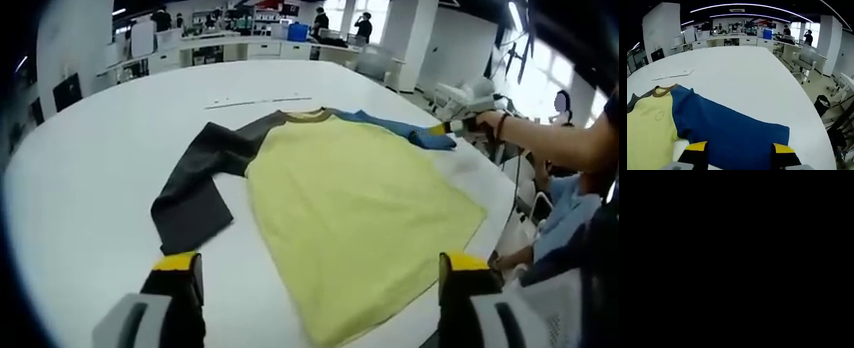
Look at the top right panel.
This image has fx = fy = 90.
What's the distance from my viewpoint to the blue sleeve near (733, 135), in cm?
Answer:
Roughly 14.7 centimeters.
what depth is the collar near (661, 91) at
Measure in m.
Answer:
Roughly 0.256 meters.
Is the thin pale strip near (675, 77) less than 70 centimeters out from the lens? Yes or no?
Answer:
Yes.
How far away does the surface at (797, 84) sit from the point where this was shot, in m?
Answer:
Roughly 0.308 meters.
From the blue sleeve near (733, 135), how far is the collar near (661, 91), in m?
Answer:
Roughly 0.313 meters.
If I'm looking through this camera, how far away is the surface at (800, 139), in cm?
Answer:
Roughly 13.5 centimeters.
